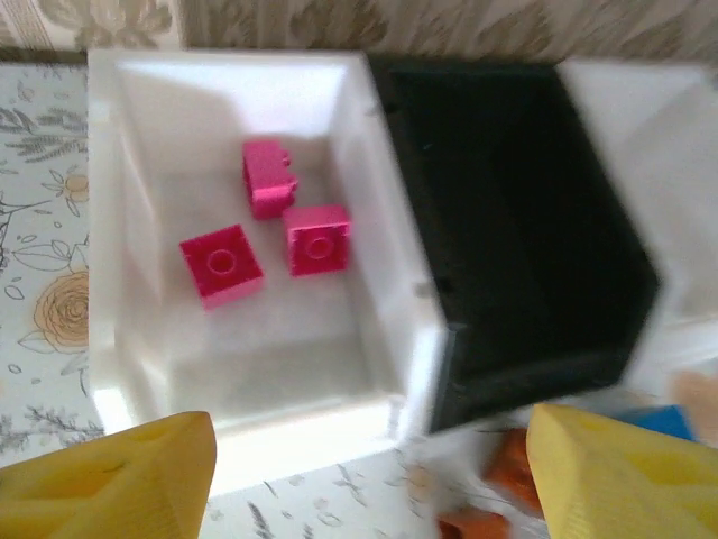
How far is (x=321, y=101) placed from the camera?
0.227 m

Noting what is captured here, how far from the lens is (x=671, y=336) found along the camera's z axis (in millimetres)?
240

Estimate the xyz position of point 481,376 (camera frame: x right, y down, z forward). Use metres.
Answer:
(0.055, 0.049, 0.202)

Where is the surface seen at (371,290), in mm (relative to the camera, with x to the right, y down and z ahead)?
(4, 10, 211)

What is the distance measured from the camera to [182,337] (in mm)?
217

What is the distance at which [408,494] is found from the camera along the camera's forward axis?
217mm

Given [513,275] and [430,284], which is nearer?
[430,284]

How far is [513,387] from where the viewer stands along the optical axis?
0.210 m

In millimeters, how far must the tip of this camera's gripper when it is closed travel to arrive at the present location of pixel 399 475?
145

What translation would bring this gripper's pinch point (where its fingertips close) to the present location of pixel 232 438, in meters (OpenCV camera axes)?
(-0.052, 0.030, 0.074)

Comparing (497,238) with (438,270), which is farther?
(497,238)

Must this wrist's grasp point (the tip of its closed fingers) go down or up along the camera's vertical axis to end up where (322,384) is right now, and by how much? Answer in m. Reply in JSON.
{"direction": "down", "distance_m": 0.025}

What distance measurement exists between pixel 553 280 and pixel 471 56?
0.195 metres

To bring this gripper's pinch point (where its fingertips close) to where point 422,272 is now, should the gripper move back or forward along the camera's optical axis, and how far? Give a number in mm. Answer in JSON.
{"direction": "forward", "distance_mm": 83}

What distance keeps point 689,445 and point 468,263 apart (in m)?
0.207

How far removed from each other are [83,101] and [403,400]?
24.9 centimetres

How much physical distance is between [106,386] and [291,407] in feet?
0.324

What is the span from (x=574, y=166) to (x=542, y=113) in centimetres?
4.0

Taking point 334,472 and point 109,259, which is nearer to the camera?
point 109,259

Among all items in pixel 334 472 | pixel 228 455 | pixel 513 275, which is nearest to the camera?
pixel 228 455

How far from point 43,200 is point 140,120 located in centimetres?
7.7

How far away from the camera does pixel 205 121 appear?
0.220 meters

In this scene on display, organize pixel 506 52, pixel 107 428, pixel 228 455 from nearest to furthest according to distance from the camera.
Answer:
1. pixel 107 428
2. pixel 228 455
3. pixel 506 52

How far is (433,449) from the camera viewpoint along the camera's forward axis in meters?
0.229

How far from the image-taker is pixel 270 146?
0.235 meters

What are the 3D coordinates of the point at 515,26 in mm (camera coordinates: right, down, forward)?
(115, -184, 326)

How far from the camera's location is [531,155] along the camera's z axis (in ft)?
0.871
